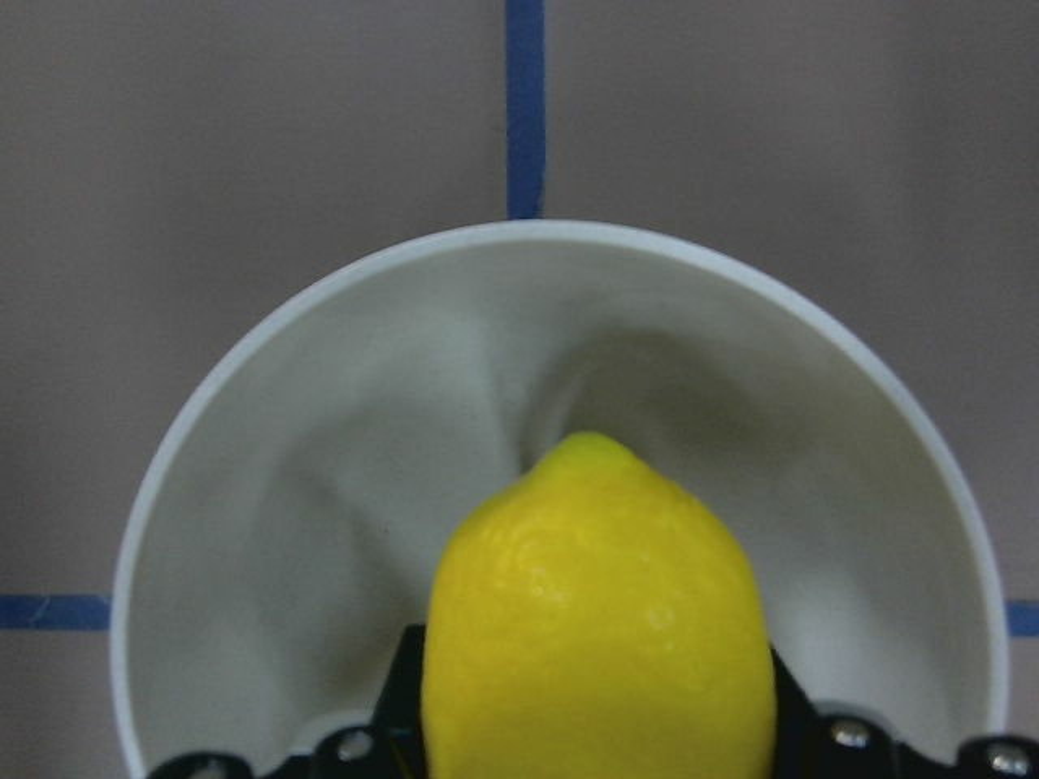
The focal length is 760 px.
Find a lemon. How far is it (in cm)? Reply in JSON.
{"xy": [596, 640], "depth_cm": 11.3}
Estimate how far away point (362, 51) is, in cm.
19.3
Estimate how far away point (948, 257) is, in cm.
18.6
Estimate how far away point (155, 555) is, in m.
0.132
